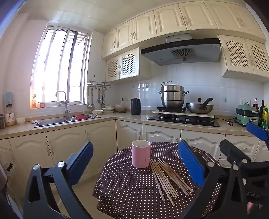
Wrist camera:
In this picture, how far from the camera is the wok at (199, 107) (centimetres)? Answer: 82.8 centimetres
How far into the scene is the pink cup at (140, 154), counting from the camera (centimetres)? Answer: 41.1 centimetres
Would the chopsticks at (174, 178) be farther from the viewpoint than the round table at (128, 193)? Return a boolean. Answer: True
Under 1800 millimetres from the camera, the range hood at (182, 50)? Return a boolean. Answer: True
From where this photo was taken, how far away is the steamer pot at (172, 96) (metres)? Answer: 1.043 metres
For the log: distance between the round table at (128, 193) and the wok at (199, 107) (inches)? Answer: 35.4 inches
